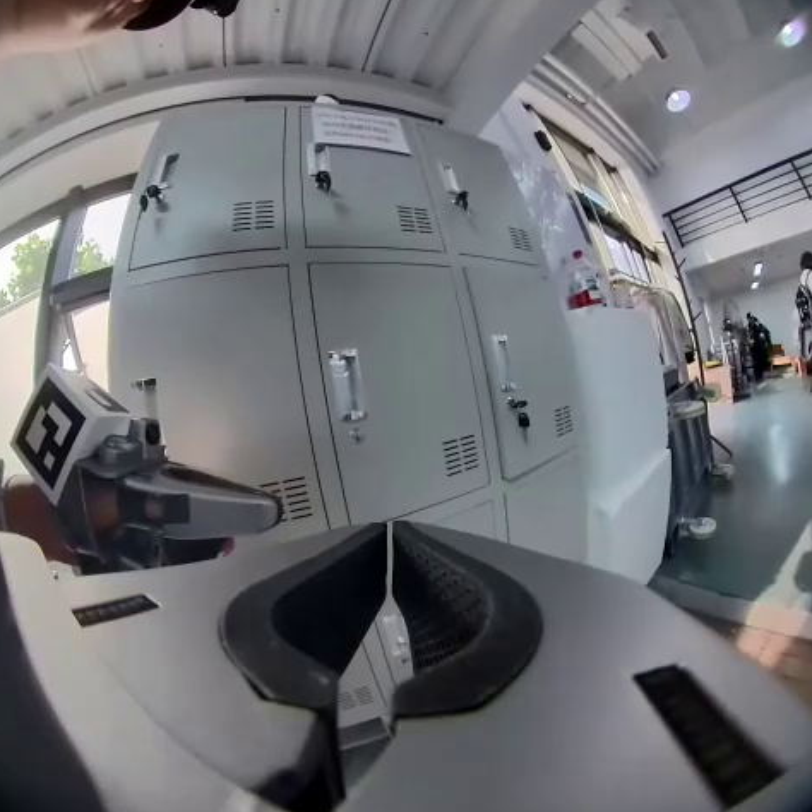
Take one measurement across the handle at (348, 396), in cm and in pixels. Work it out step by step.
Actual span ≈ 10.8 cm
Opposite edges: (341, 350), (353, 422)
Apparent span = √((353 - 341)² + (422 - 350)²) = 73 px
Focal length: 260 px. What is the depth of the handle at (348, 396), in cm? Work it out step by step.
Distance = focal length · actual span / apparent span = 260 · 10.8 / 73 = 38.5 cm
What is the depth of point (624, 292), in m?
0.704
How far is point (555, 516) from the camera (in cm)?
51.1
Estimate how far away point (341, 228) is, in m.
0.386
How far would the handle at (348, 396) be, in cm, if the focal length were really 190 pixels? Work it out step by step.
Distance = focal length · actual span / apparent span = 190 · 10.8 / 73 = 28.1 cm
